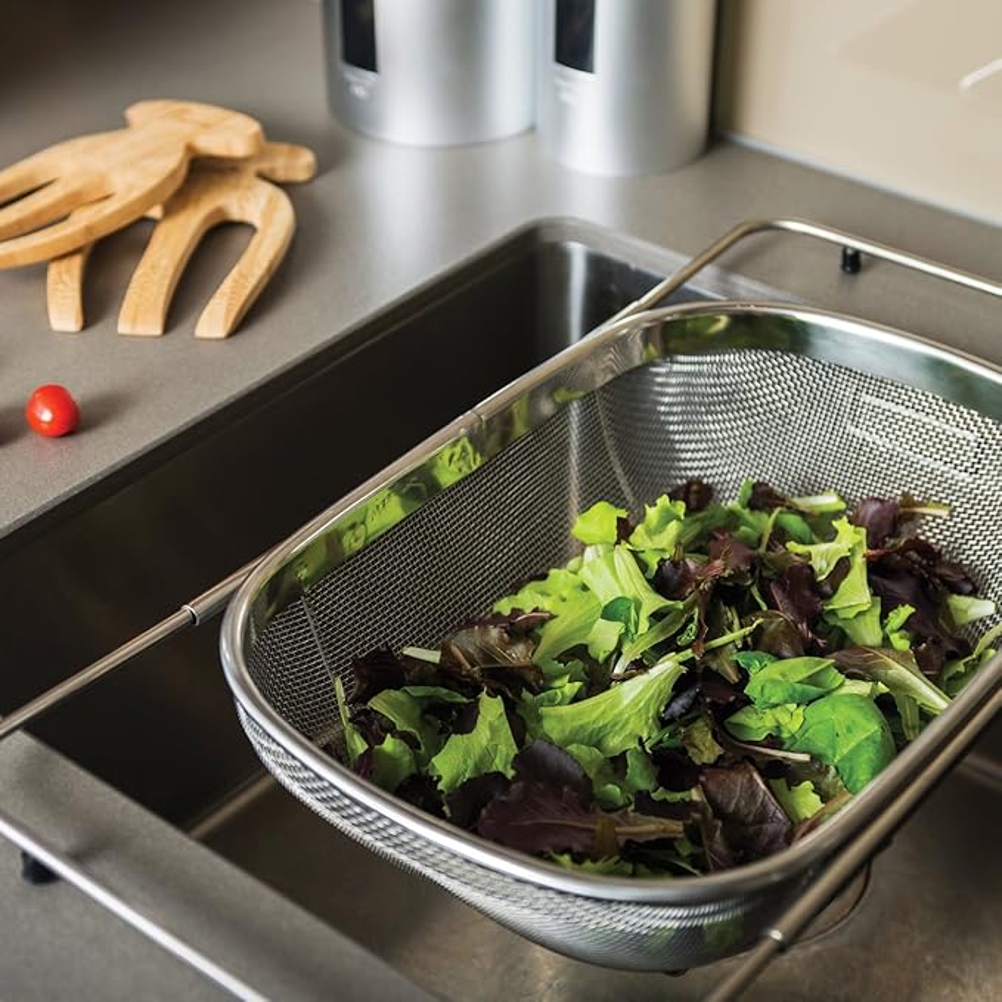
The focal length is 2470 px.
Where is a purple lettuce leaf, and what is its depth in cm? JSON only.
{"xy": [567, 822], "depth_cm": 89.4}
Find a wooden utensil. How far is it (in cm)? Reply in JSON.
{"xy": [183, 238], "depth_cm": 119.2}
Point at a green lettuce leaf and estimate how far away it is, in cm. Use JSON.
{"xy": [614, 713], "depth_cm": 97.0}
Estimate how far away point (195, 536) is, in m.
1.12
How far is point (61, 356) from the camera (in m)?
1.13
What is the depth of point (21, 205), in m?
1.20
